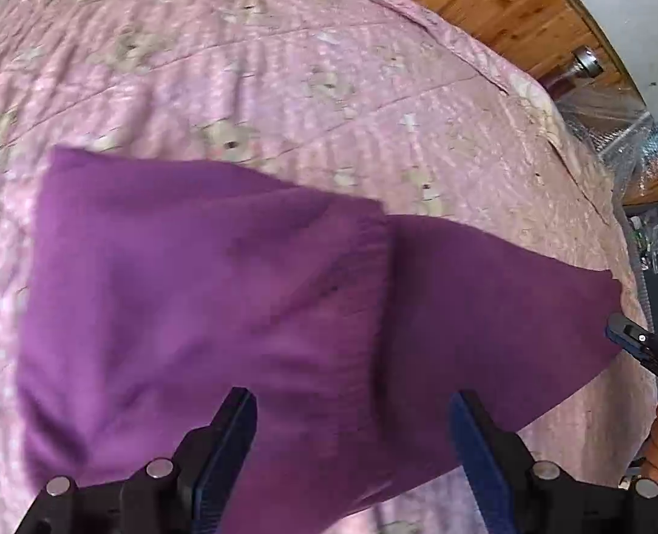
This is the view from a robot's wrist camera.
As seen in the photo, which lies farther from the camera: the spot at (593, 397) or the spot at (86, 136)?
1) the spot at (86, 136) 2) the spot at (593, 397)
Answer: 2
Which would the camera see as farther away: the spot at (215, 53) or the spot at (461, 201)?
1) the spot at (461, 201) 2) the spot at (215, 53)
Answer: 1
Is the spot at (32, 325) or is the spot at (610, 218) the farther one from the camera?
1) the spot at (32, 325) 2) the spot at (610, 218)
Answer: 2
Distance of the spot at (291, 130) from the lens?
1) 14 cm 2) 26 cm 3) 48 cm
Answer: 2
